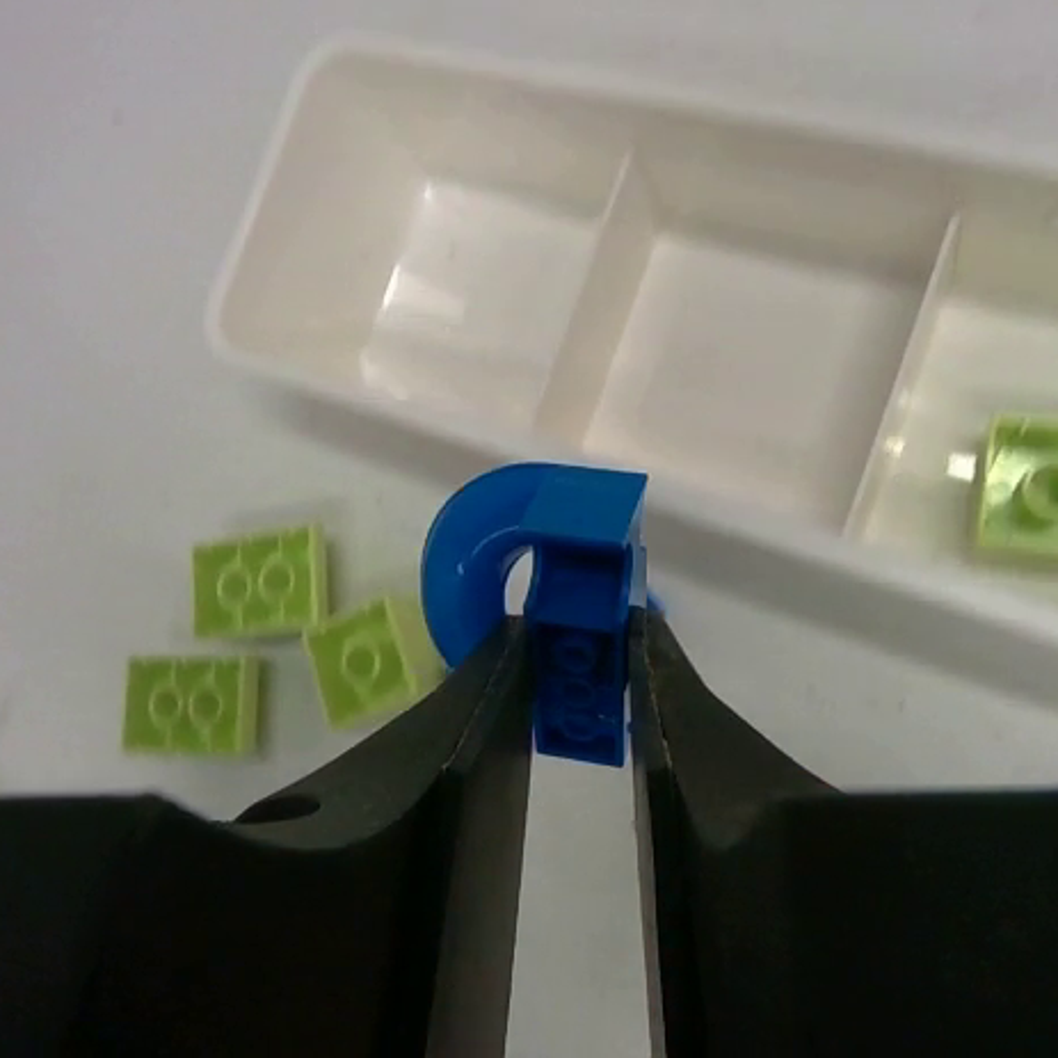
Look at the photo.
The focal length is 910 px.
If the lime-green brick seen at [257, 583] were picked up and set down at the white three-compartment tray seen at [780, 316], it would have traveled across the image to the right.
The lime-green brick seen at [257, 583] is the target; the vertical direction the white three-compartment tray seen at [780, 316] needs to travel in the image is down.
